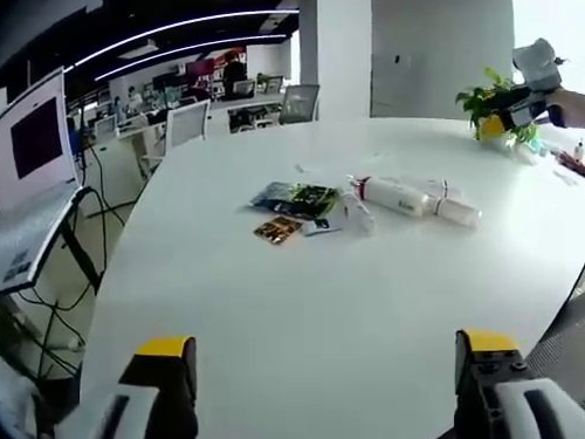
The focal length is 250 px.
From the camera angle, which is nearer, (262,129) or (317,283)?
(317,283)

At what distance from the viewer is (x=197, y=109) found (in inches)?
63.83

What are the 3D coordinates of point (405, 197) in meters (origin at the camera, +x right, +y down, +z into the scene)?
(0.195, -0.040, 0.397)

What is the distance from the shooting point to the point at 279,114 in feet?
7.795

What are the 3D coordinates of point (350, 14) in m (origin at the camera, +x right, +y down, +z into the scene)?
(0.583, -2.482, 2.156)

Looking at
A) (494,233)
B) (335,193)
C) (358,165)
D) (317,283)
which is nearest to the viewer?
(317,283)

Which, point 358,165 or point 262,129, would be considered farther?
point 262,129

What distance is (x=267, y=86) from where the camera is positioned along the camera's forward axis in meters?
3.639

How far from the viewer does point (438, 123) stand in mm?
1133

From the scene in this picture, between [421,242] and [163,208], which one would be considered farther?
[163,208]

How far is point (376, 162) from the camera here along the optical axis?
62.8 cm

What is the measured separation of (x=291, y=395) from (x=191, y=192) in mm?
511

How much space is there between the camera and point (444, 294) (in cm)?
25.3

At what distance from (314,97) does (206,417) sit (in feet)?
7.605

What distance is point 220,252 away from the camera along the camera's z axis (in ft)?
1.217

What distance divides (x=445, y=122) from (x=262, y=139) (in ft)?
3.492

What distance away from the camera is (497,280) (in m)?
0.248

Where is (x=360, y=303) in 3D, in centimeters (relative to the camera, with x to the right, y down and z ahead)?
(7.7, 9.8, 26.6)

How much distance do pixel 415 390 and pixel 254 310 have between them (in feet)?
0.644

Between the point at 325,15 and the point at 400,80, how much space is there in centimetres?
148.1

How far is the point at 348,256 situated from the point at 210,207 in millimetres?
306

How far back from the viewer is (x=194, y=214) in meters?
0.479

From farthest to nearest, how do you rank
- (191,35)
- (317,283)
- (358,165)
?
(191,35) > (358,165) > (317,283)
